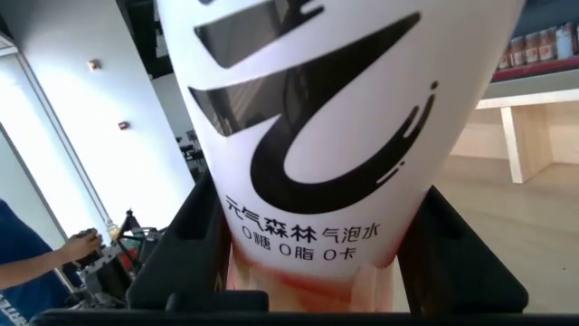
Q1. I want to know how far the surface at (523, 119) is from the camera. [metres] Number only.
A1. 0.554

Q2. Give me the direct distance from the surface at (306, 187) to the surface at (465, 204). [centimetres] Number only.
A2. 62.1

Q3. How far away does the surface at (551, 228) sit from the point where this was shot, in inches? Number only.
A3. 17.3

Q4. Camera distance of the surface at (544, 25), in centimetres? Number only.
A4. 182.7

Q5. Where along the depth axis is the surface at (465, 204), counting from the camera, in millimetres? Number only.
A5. 577

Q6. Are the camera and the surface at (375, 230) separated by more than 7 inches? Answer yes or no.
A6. No

